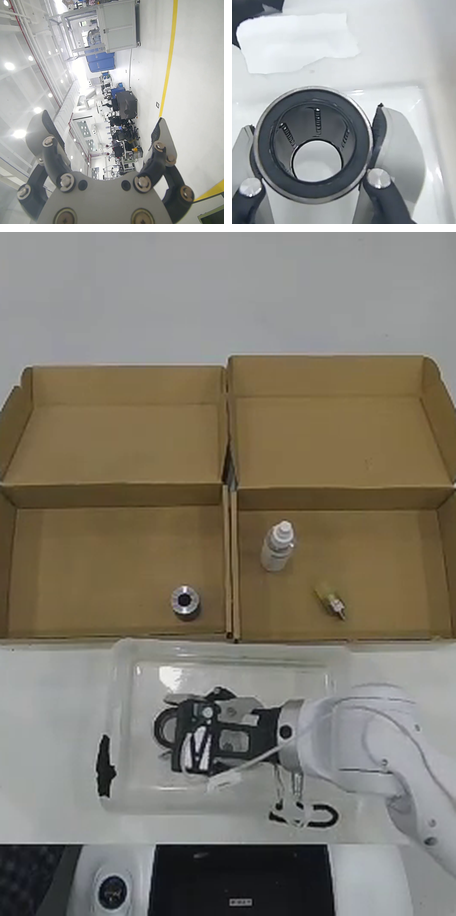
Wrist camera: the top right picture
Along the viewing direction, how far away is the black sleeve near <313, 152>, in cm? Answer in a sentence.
From where the picture was taken, the black sleeve near <313, 152> is about 20 cm away.
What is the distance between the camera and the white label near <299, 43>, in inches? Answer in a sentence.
The distance from the camera to the white label near <299, 43> is 6 in.
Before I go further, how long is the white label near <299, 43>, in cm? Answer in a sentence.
The longest side of the white label near <299, 43> is approximately 7 cm.
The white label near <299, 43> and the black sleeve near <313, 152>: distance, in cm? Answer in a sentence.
The real-world distance between the white label near <299, 43> and the black sleeve near <313, 152> is approximately 9 cm.
